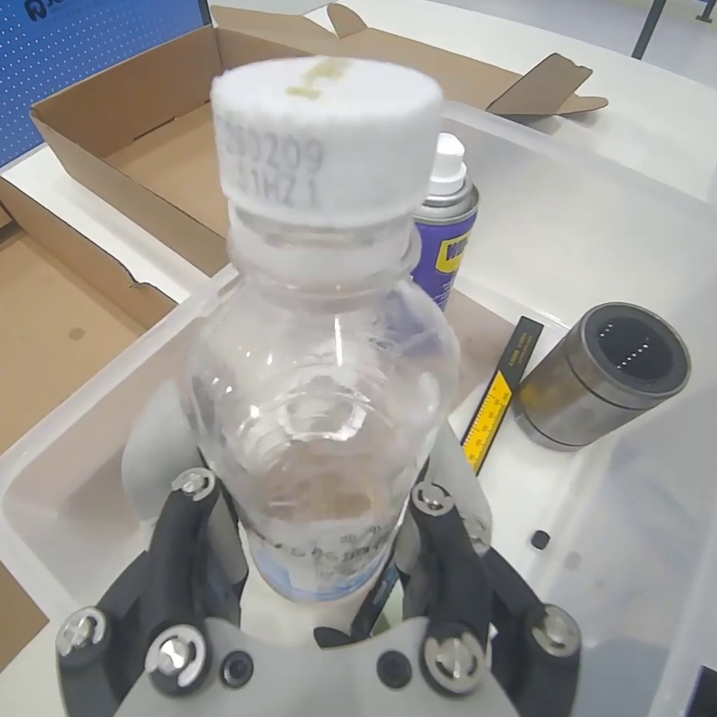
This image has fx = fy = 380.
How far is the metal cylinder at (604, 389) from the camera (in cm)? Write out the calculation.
Real size ≈ 5.0 cm
Edges: (570, 330), (624, 424)
Size in pixels = sqrt((624 - 570)^2 + (424 - 330)^2) = 108 px
Distance = focal length * real size / size in pixels = 380 * 5.0 / 108 = 17.6 cm
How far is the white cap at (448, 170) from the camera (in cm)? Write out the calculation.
Real size ≈ 2.4 cm
Edges: (444, 195), (455, 136)
Size in pixels = sqrt((455 - 444)^2 + (195 - 136)^2) = 60 px
Distance = focal length * real size / size in pixels = 380 * 2.4 / 60 = 15.2 cm
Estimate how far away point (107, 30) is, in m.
1.701
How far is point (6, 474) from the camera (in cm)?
11.6
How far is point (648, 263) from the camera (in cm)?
19.8
